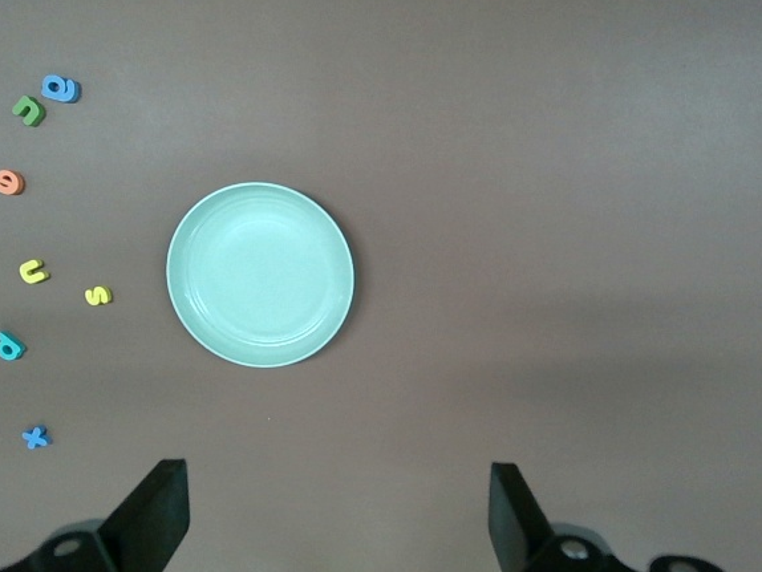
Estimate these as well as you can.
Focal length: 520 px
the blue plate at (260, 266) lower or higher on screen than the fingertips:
Higher
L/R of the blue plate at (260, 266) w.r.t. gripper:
Left
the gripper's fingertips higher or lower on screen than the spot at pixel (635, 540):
Higher
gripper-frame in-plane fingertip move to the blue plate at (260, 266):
Left 113 mm; up 36 mm
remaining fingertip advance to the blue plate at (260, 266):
407 mm
